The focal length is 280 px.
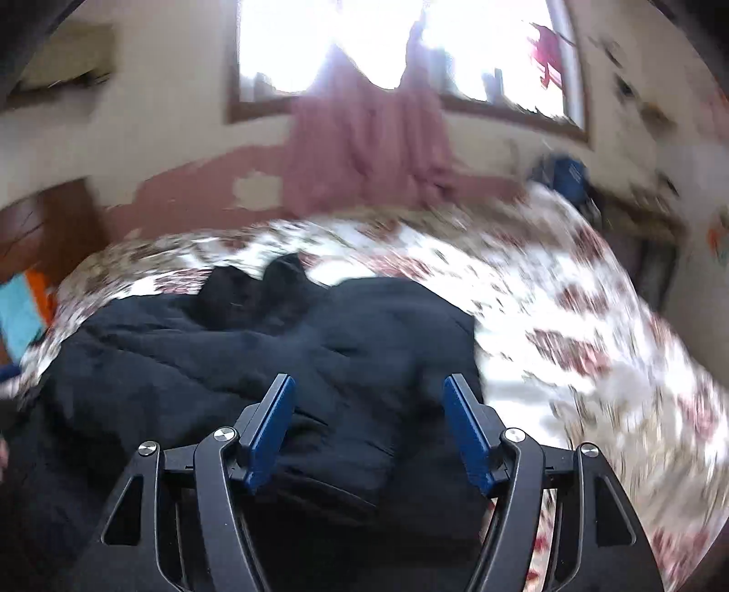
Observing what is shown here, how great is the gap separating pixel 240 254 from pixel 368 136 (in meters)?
0.643

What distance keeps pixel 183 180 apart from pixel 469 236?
1233 millimetres

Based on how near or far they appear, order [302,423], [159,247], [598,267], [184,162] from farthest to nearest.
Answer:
[184,162] > [159,247] > [598,267] > [302,423]

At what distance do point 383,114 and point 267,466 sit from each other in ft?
3.718

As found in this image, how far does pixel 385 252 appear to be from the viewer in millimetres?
696

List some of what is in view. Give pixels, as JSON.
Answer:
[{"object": "dark navy garment", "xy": [255, 359]}, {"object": "floral cover", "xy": [569, 318]}]

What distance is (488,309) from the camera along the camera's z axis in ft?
1.325

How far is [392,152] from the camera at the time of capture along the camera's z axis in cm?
93.9

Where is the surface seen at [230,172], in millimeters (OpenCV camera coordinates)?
(-597, -598, 1010)

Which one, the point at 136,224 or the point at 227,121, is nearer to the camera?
the point at 227,121

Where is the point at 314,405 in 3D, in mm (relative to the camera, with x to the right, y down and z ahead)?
(-35, 61, 173)

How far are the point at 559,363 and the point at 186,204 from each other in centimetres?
145.0

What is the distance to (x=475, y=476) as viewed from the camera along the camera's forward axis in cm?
7.3

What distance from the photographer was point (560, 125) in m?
0.908

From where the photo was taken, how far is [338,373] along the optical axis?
0.196m

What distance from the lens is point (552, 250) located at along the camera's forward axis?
76.3cm

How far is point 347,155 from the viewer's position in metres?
0.952
